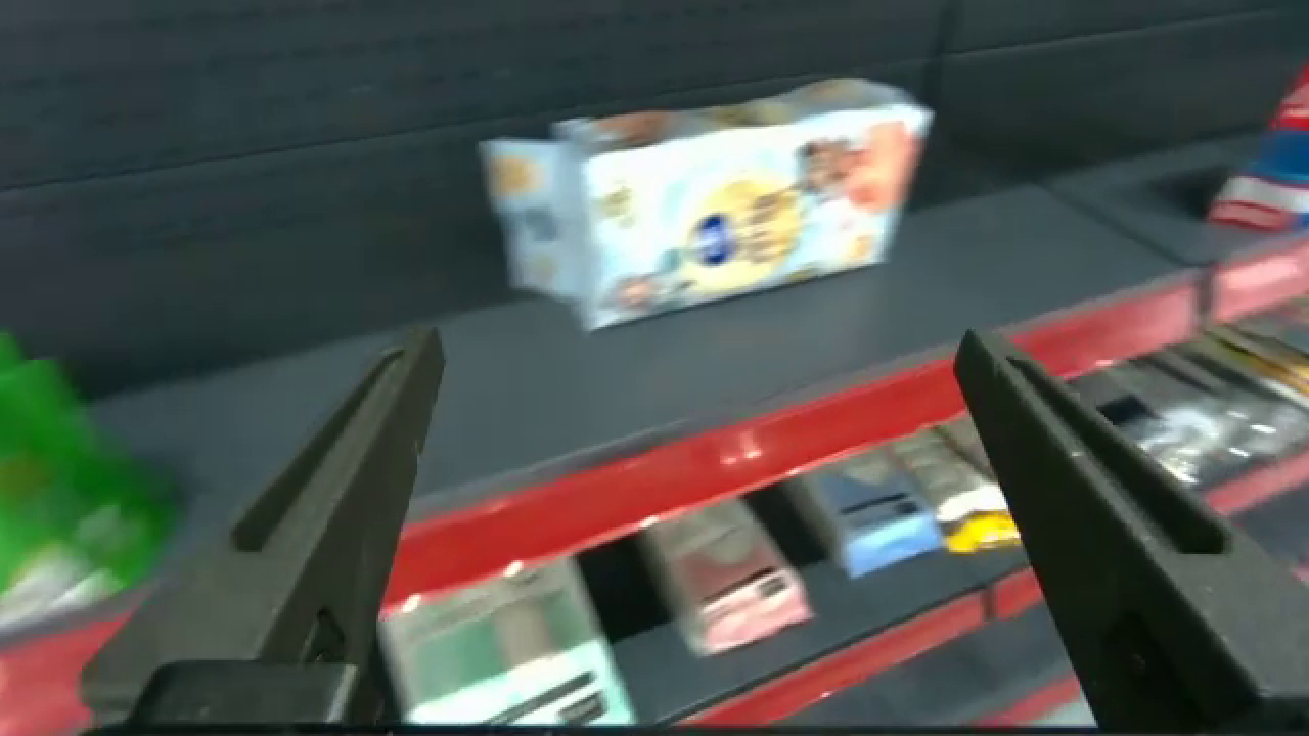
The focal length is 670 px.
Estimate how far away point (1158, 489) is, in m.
0.088
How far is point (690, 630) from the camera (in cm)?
68.8
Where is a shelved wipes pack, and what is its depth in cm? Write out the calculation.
Pixel: (708, 195)
Opposite edges: (699, 109), (743, 292)
Size in pixels = √((743 - 699)² + (292 - 109)²) = 188 px
Physical size ≈ 11.1 cm
Distance = focal length × physical size / size in pixels = 670 × 11.1 / 188 = 39.6 cm
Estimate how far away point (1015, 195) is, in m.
0.541
